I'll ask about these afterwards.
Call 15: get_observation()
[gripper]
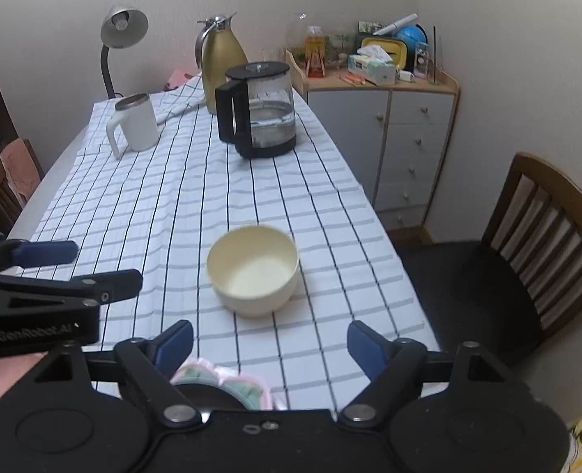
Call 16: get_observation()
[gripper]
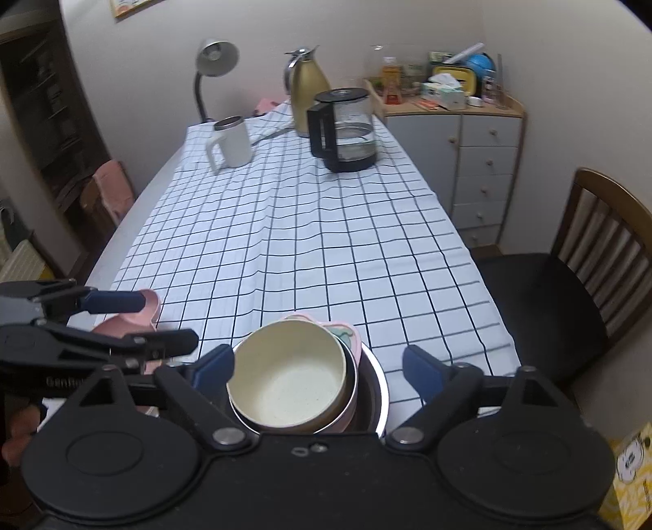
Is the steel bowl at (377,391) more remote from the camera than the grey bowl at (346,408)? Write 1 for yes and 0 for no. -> 1
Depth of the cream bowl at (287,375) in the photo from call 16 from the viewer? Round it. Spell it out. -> thirty-one centimetres
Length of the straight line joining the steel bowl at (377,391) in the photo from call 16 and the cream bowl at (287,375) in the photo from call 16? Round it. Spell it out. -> ten centimetres
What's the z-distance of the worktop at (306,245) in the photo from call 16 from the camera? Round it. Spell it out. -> fifty-two centimetres
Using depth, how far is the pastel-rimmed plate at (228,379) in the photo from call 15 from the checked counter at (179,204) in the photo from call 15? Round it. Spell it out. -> thirty-seven centimetres
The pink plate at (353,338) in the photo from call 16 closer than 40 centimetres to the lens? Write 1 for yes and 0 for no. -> 1
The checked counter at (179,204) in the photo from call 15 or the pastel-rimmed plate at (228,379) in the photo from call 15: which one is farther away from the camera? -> the checked counter
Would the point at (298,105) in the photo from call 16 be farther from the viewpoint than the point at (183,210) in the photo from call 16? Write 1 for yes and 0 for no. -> 1
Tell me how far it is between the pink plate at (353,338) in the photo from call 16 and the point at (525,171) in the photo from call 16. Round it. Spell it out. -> one hundred nineteen centimetres
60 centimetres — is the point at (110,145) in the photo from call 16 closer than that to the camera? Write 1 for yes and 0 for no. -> 0
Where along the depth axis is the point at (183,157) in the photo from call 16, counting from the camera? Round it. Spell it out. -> eighty-eight centimetres
